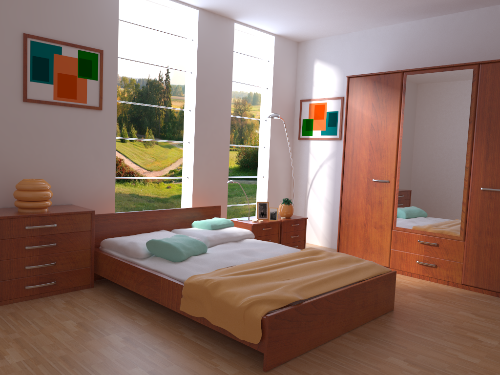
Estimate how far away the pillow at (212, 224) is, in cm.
419.5
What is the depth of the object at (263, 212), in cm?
458.9
